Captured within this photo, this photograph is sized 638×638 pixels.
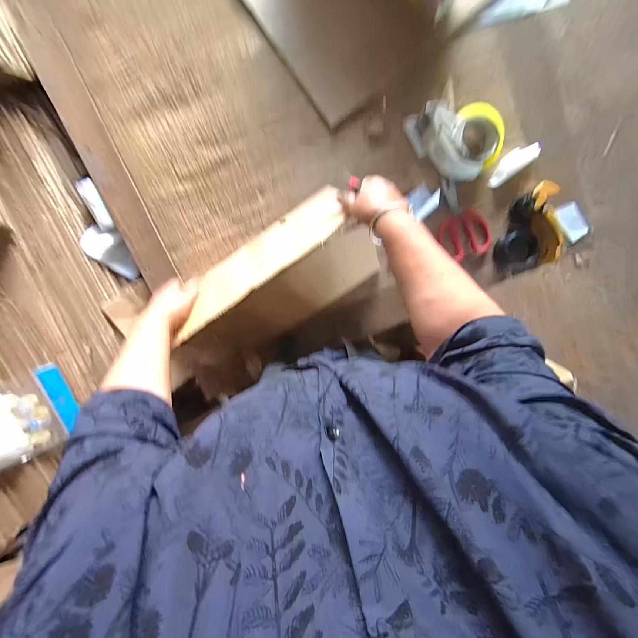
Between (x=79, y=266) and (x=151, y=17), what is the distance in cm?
53.8

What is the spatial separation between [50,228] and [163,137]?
0.318 metres

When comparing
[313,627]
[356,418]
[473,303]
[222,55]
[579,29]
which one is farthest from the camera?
[579,29]

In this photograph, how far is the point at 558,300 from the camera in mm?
1312

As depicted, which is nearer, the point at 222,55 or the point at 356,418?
the point at 356,418

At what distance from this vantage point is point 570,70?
109.7 centimetres

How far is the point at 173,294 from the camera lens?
518mm

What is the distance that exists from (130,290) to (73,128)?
358mm

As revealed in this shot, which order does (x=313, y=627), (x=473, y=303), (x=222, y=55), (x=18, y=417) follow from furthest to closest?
(x=222, y=55) → (x=18, y=417) → (x=473, y=303) → (x=313, y=627)

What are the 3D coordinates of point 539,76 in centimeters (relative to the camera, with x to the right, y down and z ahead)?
(42.9, -47.2, 54.8)

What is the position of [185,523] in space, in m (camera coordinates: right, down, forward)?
(-0.078, 0.120, 0.164)

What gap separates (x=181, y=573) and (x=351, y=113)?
718 millimetres

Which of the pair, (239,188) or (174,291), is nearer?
(174,291)

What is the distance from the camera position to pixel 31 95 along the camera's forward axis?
2.037 ft

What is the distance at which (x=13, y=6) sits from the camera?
0.552m

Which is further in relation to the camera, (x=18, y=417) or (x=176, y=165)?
(x=176, y=165)

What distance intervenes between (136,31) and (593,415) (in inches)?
37.15

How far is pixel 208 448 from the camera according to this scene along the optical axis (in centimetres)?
21.6

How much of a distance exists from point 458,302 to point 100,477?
0.389m

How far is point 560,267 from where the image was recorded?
4.348 feet

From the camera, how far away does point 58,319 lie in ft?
1.974

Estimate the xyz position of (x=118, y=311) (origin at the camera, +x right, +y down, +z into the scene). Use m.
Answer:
(-0.489, -0.018, 0.686)

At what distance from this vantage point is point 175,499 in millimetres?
173
